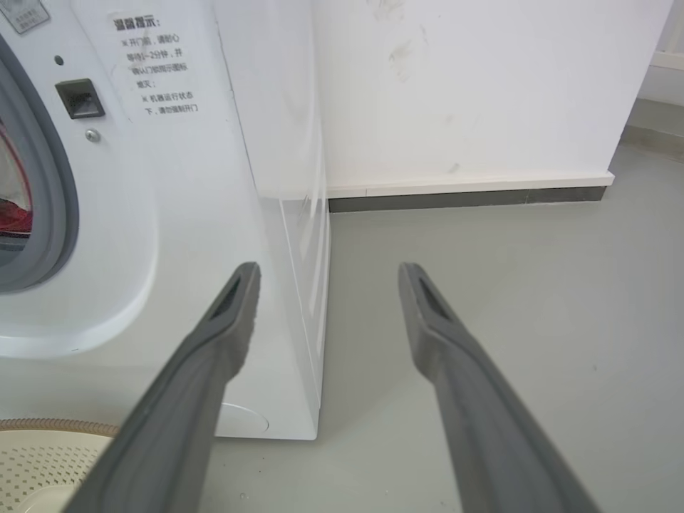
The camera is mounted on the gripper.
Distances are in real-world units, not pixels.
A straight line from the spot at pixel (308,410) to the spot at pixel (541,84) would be 29.6 in long.
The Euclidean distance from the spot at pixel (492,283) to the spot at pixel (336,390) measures 14.8 in.
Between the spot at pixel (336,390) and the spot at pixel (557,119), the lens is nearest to the spot at pixel (336,390).
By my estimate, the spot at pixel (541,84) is 28.2 in from the camera.
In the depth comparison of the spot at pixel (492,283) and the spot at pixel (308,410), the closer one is the spot at pixel (308,410).
